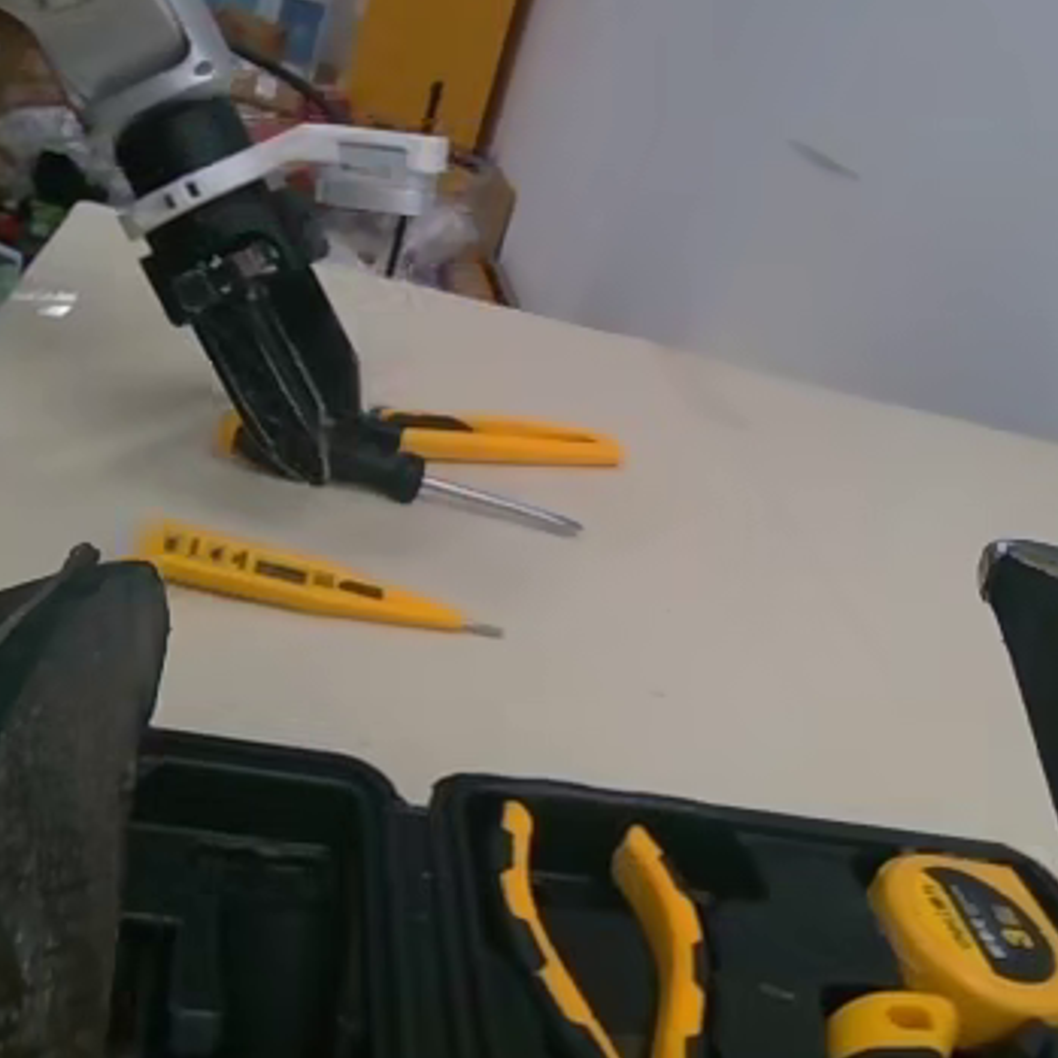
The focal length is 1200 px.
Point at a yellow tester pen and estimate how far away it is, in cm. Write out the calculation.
Position in the image: (210, 562)
Endpoints: (141, 545), (500, 635)
Apparent size = √((500 − 141)² + (635 − 545)²) = 370 px
Actual size ≈ 12.9 cm
Depth = focal length × actual size ÷ apparent size = 1200 × 12.9 ÷ 370 = 41.8 cm
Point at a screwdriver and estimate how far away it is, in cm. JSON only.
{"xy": [365, 456], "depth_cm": 48.6}
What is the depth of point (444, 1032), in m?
0.237
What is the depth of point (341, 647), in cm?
39.7
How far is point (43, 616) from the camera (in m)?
0.079
